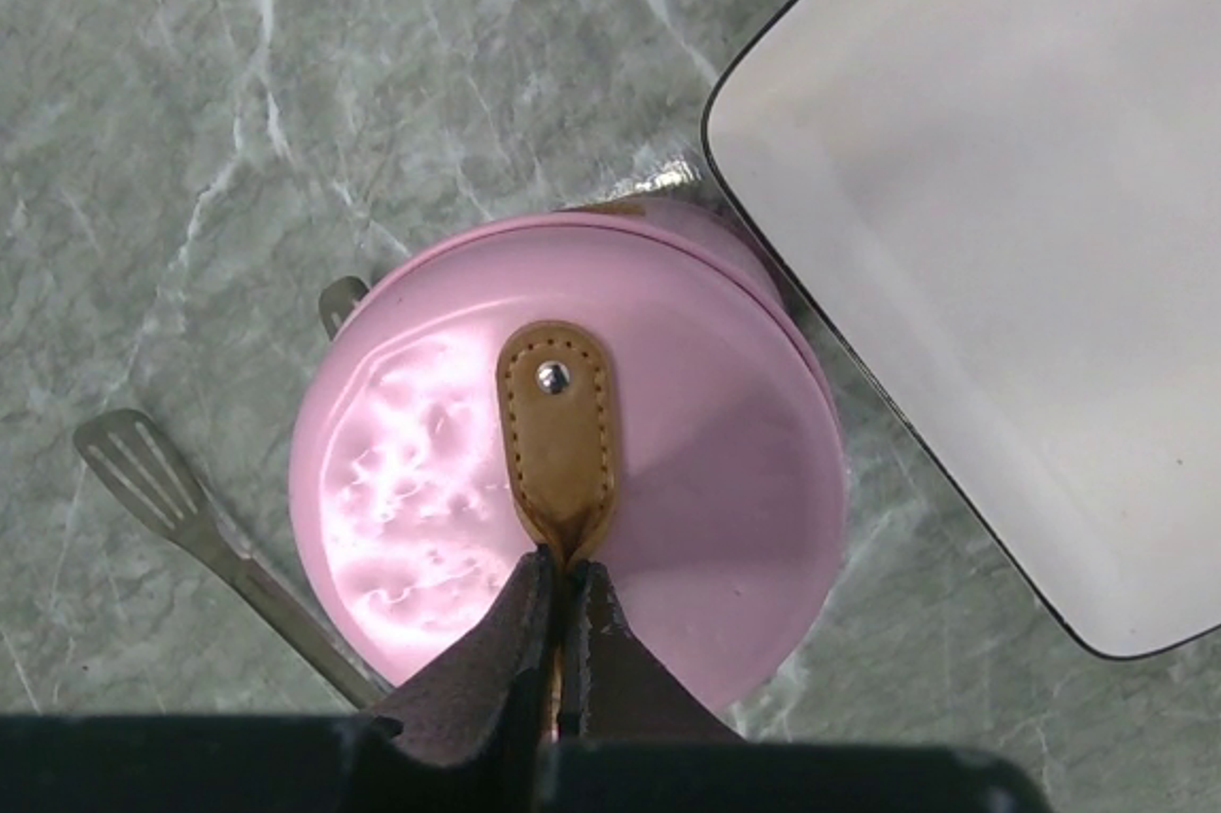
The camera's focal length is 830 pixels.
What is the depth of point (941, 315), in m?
0.27
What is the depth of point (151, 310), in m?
0.34
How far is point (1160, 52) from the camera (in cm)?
23.6
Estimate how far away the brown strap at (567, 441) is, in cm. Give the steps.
Physical size ≈ 2.0 cm
Opposite edges: (505, 449), (619, 436)
Apparent size = √((619 - 505)² + (449 - 436)²) = 115 px
Distance = focal length × physical size / apparent size = 830 × 2.0 / 115 = 14.4 cm
